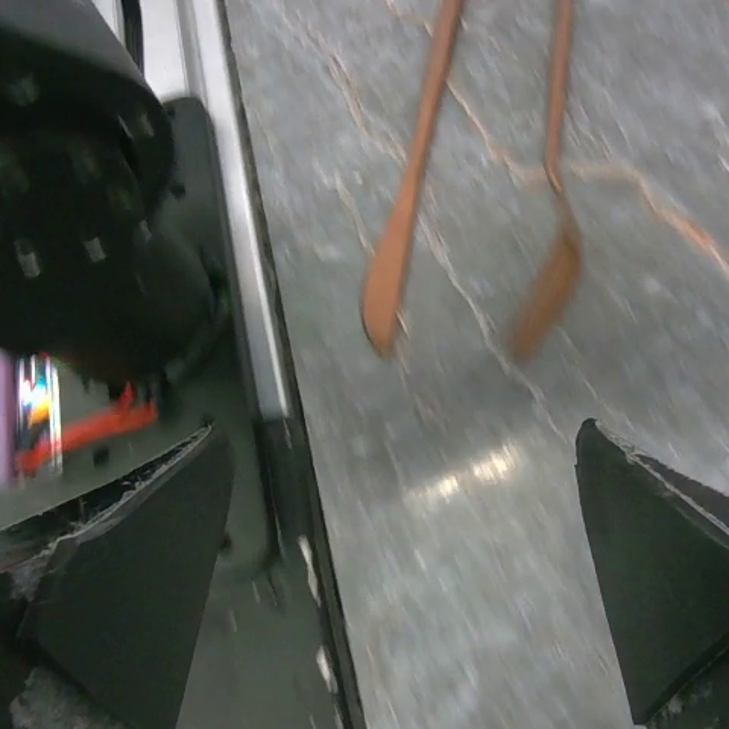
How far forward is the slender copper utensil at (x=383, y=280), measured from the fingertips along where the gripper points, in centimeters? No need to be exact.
10 centimeters
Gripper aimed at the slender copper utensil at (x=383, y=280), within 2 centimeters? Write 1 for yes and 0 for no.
0
